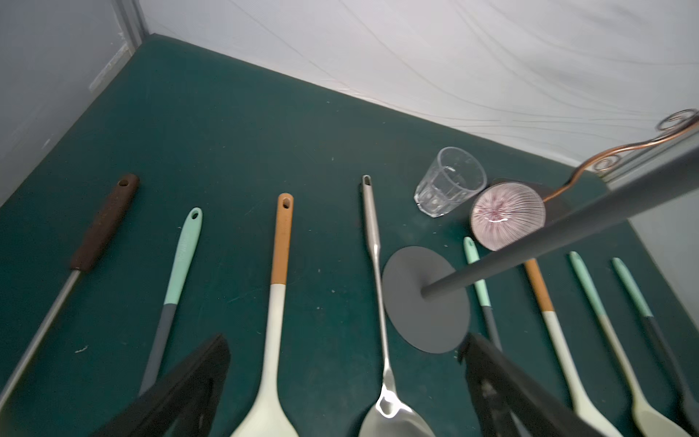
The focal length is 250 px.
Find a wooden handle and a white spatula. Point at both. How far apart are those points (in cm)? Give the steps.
Wooden handle: pixel (285, 202), depth ≈ 35.3 cm
White spatula: pixel (265, 422), depth ≈ 23.2 cm
Gap across the image ≈ 19.9 cm
Depth gap = 35.3 − 23.2 = 12.1 cm
Total distance = √(gap across the image² + depth gap²) = √(19.9² + 12.1²) = 23.3 cm
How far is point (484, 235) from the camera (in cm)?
42.3
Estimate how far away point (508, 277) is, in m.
0.41
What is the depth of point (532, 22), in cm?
43.0
